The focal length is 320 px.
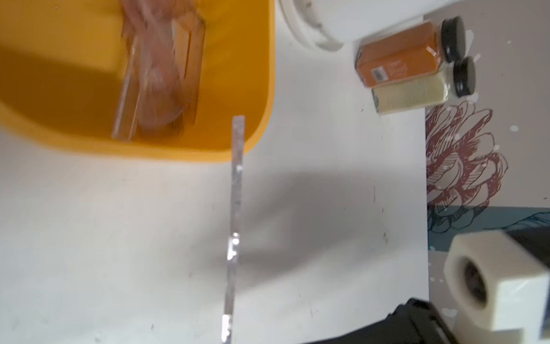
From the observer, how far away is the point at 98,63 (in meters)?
0.179

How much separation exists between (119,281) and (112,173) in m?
0.063

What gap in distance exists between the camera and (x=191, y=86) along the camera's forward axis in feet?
0.727

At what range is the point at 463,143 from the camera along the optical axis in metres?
0.690

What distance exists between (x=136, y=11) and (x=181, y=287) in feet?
0.560

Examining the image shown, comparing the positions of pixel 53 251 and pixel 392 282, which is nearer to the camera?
pixel 53 251

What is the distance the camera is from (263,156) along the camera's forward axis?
0.294m

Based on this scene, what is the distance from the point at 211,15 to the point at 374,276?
0.376 m

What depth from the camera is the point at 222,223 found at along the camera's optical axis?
251 millimetres

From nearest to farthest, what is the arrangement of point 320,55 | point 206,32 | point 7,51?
point 7,51 → point 206,32 → point 320,55

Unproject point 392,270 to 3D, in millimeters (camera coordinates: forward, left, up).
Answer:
(511, -173, -142)

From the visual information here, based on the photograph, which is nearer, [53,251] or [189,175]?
[53,251]

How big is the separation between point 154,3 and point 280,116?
0.154 meters

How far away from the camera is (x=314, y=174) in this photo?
35.7 centimetres

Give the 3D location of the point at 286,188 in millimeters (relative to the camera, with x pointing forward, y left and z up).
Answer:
(318, -9, -16)

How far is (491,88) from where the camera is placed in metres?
0.664

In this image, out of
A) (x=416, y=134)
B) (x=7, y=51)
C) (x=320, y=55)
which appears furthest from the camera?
(x=416, y=134)

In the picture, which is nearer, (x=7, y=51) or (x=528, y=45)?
(x=7, y=51)

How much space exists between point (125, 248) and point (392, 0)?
269 millimetres

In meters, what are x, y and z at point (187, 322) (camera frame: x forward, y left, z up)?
(0.219, 0.064, -0.102)

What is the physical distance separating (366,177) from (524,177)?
0.354 meters

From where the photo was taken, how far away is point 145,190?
0.200m

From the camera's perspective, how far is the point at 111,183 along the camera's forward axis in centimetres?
18.3
